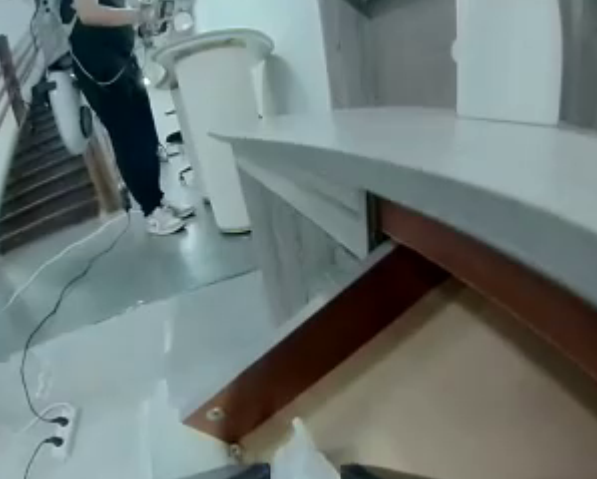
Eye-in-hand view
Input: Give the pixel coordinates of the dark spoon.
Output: not in frame
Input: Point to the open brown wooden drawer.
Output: (497, 397)
